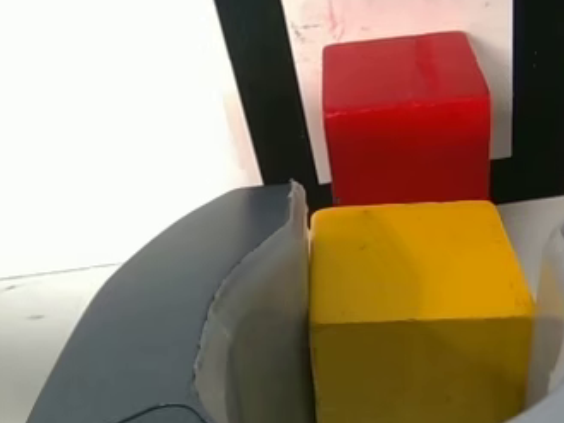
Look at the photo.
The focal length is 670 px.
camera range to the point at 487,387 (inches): 4.4
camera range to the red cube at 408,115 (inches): 6.3
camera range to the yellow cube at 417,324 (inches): 4.3
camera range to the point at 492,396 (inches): 4.5
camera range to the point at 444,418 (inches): 4.6
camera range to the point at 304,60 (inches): 7.6
